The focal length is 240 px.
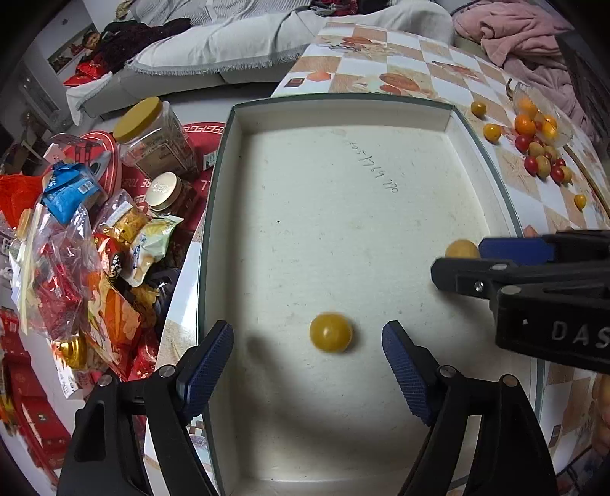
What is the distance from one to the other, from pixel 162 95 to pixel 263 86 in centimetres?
89.7

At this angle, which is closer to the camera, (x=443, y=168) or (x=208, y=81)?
(x=443, y=168)

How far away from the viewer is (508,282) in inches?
2.63

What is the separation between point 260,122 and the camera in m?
0.183

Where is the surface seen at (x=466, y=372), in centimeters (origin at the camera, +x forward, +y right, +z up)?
(11.7, 10.7, -7.5)

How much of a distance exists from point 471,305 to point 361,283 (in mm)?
81

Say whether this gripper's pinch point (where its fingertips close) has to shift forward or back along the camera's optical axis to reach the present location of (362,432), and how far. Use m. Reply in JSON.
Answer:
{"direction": "back", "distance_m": 0.018}

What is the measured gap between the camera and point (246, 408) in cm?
12.1

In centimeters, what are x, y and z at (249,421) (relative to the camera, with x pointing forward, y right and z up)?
(11.8, -3.6, -10.0)

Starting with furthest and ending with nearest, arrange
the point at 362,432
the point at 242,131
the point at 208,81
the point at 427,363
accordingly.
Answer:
1. the point at 208,81
2. the point at 242,131
3. the point at 362,432
4. the point at 427,363

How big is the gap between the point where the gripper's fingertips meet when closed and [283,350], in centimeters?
2.3

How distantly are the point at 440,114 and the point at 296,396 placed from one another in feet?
0.862

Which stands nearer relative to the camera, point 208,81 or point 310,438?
point 310,438

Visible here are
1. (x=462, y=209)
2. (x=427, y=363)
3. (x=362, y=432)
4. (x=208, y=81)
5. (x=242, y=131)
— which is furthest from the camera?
(x=208, y=81)

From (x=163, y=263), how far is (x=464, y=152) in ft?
1.288

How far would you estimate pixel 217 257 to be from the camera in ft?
0.434

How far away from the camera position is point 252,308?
0.464 feet

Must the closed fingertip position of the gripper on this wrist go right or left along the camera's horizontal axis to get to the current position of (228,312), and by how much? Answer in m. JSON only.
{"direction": "left", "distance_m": 0.048}

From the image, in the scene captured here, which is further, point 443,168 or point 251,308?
point 443,168

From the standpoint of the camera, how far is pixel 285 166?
0.175m

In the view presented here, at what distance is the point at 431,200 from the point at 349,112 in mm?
106

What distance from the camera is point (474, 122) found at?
0.194 m

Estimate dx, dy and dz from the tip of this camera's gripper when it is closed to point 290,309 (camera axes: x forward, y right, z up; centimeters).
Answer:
(0.9, -1.0, 0.5)

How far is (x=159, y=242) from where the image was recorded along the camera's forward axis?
0.286 meters

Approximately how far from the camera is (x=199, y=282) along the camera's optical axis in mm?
114

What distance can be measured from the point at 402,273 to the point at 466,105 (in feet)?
0.876

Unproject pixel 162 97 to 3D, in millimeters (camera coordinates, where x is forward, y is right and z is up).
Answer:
(1182, -1080, 1216)
